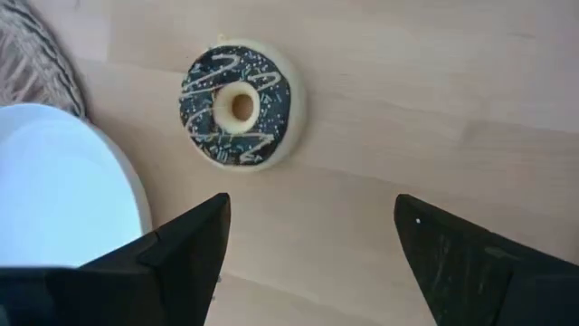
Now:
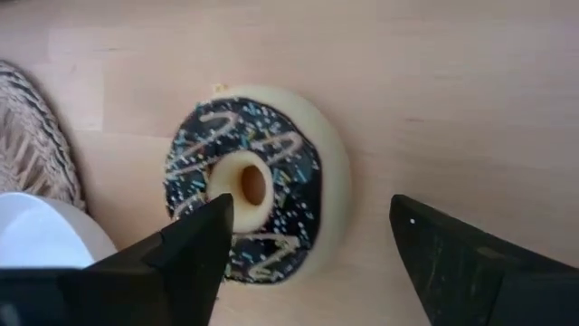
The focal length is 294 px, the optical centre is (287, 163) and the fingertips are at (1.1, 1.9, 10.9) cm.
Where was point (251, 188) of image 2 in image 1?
[240, 111]
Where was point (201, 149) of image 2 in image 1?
[211, 78]
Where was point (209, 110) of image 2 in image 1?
[219, 52]
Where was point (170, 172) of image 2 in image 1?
[186, 92]
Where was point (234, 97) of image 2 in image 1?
[239, 45]
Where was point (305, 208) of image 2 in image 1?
[279, 117]
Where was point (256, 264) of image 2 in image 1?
[245, 152]
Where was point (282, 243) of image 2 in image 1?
[263, 138]
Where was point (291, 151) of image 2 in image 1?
[274, 83]
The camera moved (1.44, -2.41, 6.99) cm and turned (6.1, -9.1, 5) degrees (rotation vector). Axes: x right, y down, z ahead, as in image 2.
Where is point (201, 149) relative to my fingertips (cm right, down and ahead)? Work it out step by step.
Same point in image 1: (211, 78)
Lens distortion: small
Without the rotation = (211, 78) rotated by (-6.1, 9.1, -5) degrees = (255, 118)
Parallax in x = 255 - 201 = 54 px
Pixels from centre = 255 - 287 = -32 px
Depth = (focal length · move right - pixels from centre · move ahead) / parallax = (294 · 1.44 - (-32) · 6.99) / 54 = (423.36 - (-223.68)) / 54 = 647.04 / 54 = 12.0 cm
Right of the camera = (x - centre x) · depth / focal length = (201 - 287) · 12.0 / 294 = -3.5 cm
Down from the camera = (y - centre y) · depth / focal length = (149 - 163) · 12.0 / 294 = -0.6 cm
Offset = (right, down, depth) - fingertips = (-3.5, -0.6, 12.0) - (1.1, 1.9, 10.9) = (-4.6, -2.5, 1.1) cm
Is that point where the fingertips would close? no
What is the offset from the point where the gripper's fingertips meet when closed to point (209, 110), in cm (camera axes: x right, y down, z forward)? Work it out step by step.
Same point in image 1: (219, 52)
Lens distortion: small
Without the rotation = (219, 52) rotated by (-6.1, 9.1, -5) degrees = (261, 93)
Parallax in x = 261 - 209 = 52 px
Pixels from centre = 261 - 287 = -26 px
Depth = (focal length · move right - pixels from centre · move ahead) / parallax = (294 · 1.44 - (-26) · 6.99) / 52 = (423.36 - (-181.74)) / 52 = 605.1 / 52 = 11.6 cm
Right of the camera = (x - centre x) · depth / focal length = (209 - 287) · 11.6 / 294 = -3.1 cm
Down from the camera = (y - centre y) · depth / focal length = (110 - 163) · 11.6 / 294 = -2.1 cm
Offset = (right, down, depth) - fingertips = (-3.1, -2.1, 11.6) - (1.1, 1.9, 10.9) = (-4.2, -4.0, 0.7) cm
Is that point where the fingertips would close? no
